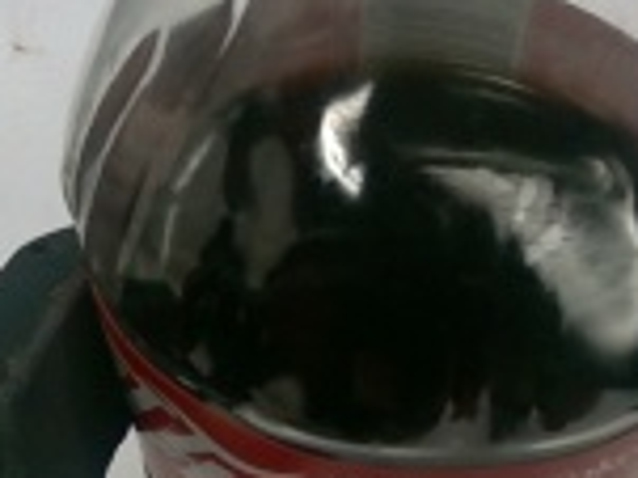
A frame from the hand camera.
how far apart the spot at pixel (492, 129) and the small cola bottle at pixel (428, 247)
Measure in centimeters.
0.9 centimeters

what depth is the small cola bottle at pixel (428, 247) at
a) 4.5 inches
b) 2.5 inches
b

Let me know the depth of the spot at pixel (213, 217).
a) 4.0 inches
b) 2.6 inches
b

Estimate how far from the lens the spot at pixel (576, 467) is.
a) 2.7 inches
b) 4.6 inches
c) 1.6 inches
a

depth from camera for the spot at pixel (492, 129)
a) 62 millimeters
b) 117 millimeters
a

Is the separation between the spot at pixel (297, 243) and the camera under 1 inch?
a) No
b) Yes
a

